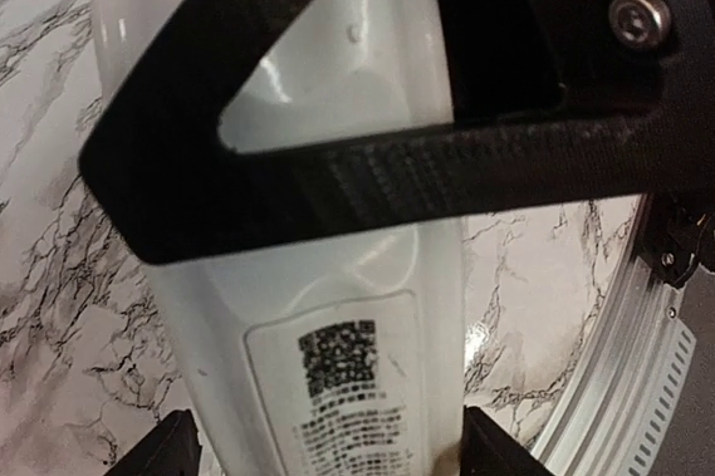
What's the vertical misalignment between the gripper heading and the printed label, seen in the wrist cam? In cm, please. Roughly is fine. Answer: 4 cm up
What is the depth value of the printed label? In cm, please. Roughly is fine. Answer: Approx. 6 cm
